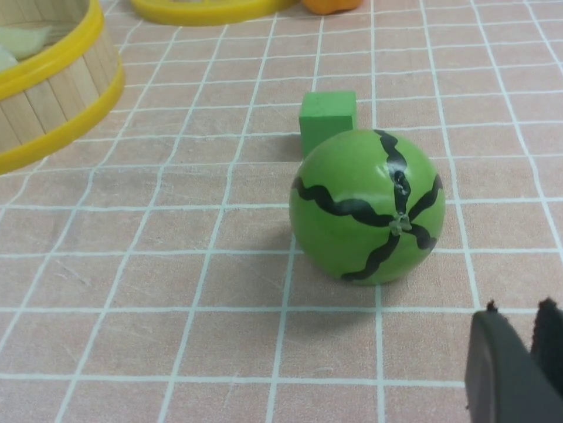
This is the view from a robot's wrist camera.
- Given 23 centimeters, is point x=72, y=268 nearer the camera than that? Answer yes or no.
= No
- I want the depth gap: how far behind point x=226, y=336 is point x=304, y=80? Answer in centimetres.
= 19.1
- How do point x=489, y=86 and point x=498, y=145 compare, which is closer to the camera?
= point x=498, y=145
